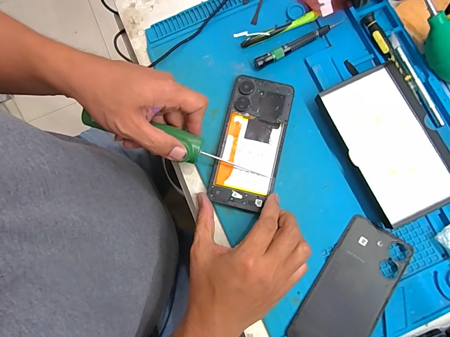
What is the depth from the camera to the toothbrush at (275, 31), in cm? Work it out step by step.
Edges: (241, 43), (318, 14)
Actual size across the line of sight ~ 10.9 cm
Size in pixels = sqrt((318 - 241)**2 + (43 - 14)**2) = 82 px
Focal length ~ 270 px
Depth = focal length * actual size / size in pixels = 270 * 10.9 / 82 = 35.9 cm
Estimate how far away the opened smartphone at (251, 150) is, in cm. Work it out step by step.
Edges: (268, 80), (236, 208)
Actual size across the line of sight ~ 16.5 cm
Size in pixels = sqrt((268 - 236)**2 + (208 - 80)**2) = 132 px
Depth = focal length * actual size / size in pixels = 270 * 16.5 / 132 = 33.8 cm
